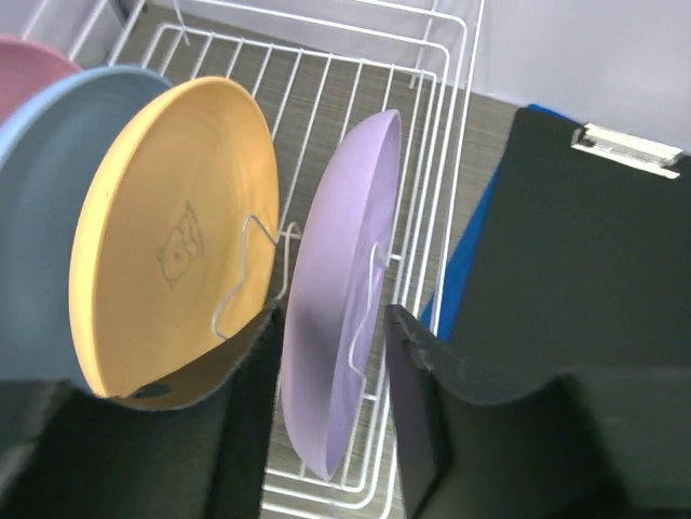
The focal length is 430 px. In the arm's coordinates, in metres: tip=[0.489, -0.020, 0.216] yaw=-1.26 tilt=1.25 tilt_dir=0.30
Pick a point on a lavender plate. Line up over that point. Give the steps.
Lavender plate: pixel (353, 205)
Spot straight below the gripper: (337, 313)
Offset right in the picture ≈ 0.006 m
Offset up in the picture ≈ 0.037 m
Picture right, in the arm's axes = (cos(yaw), sin(yaw)) = (cos(-1.26), sin(-1.26)) = (0.306, -0.952)
Picture up, in the arm's axes = (-sin(yaw), cos(yaw)) = (0.952, 0.306)
Move = offset right · picture right + offset up · picture up = 0.006 · (0.306, -0.952) + 0.037 · (0.952, 0.306) = (0.037, 0.006) m
Goal = tip + move = (0.489, -0.020) + (0.037, 0.006) = (0.526, -0.014) m
Length of the move = √(0.037² + 0.006²) = 0.037 m
Lined up before moving (within 0.02 m)? 0.037 ≥ 0.02, so no
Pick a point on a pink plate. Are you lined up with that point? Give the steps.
Pink plate: pixel (29, 65)
Spot straight below the gripper: (337, 313)
Offset right in the picture ≈ -0.168 m
Offset up in the picture ≈ 0.146 m
Picture right, in the arm's axes = (cos(yaw), sin(yaw)) = (cos(-1.26), sin(-1.26)) = (0.306, -0.952)
Picture up, in the arm's axes = (-sin(yaw), cos(yaw)) = (0.952, 0.306)
Move = offset right · picture right + offset up · picture up = -0.168 · (0.306, -0.952) + 0.146 · (0.952, 0.306) = (0.088, 0.205) m
Goal = tip + move = (0.489, -0.020) + (0.088, 0.205) = (0.577, 0.185) m
Length of the move = √(0.088² + 0.205²) = 0.223 m
Lined up (within 0.02 m)? 0.223 ≥ 0.02, so no
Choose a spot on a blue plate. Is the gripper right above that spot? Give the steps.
Blue plate: pixel (56, 140)
Spot straight below the gripper: (337, 313)
Offset right in the picture ≈ -0.131 m
Offset up in the picture ≈ 0.086 m
Picture right, in the arm's axes = (cos(yaw), sin(yaw)) = (cos(-1.26), sin(-1.26)) = (0.306, -0.952)
Picture up, in the arm's axes = (-sin(yaw), cos(yaw)) = (0.952, 0.306)
Move = offset right · picture right + offset up · picture up = -0.131 · (0.306, -0.952) + 0.086 · (0.952, 0.306) = (0.042, 0.151) m
Goal = tip + move = (0.489, -0.020) + (0.042, 0.151) = (0.531, 0.131) m
Length of the move = √(0.042² + 0.151²) = 0.157 m
Lined up (within 0.02 m)? 0.157 ≥ 0.02, so no
